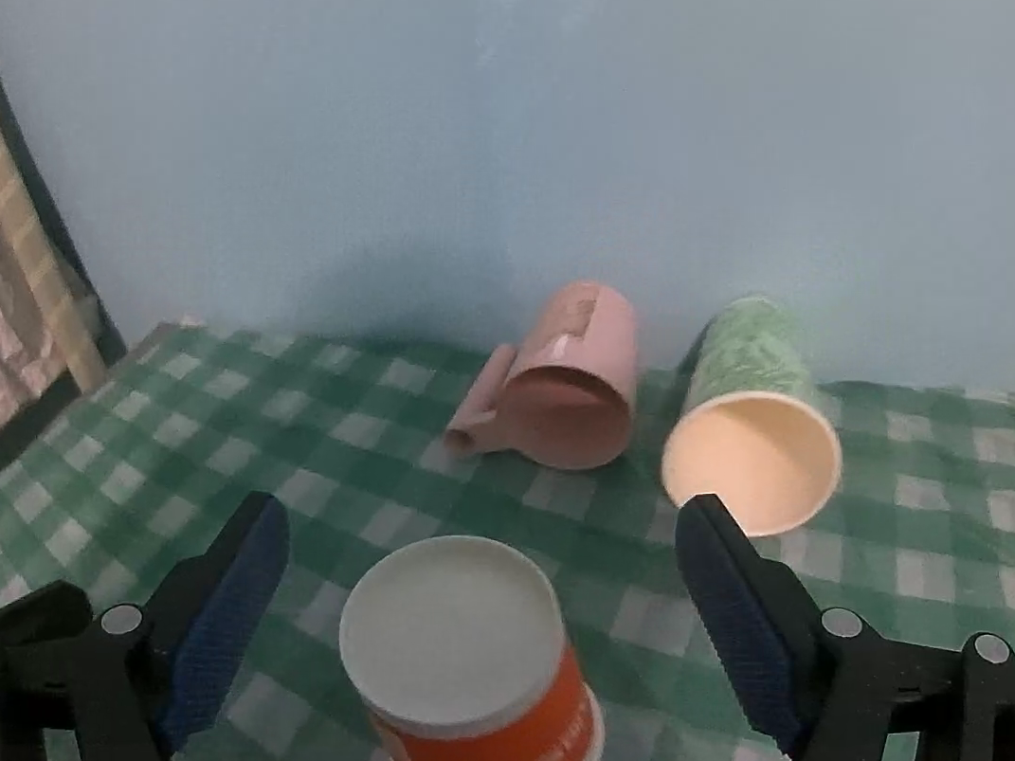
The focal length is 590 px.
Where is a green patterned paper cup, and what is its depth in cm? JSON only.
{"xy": [751, 439], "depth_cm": 30.6}
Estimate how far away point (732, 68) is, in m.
0.27
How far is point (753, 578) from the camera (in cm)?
8.3
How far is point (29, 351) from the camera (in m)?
0.52
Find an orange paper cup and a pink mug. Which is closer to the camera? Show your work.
Orange paper cup: pixel (456, 653), depth ≈ 13.3 cm
Pink mug: pixel (555, 396), depth ≈ 32.9 cm
Depths: 13.3 < 32.9
Closer to the camera: orange paper cup
